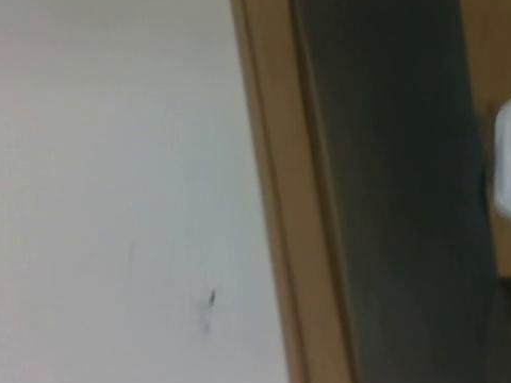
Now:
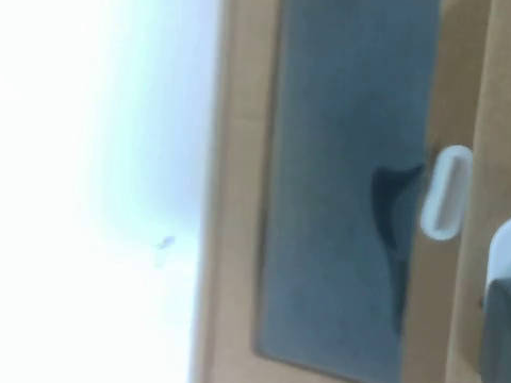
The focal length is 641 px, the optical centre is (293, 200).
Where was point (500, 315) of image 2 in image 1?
on the gripper
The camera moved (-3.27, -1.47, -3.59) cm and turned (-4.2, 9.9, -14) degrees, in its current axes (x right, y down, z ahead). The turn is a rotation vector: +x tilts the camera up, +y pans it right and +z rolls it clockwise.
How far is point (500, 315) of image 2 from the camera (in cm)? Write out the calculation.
Same point in image 1: it moves with the camera, so can't triangulate
Depth by eye ≈ 10.9 cm
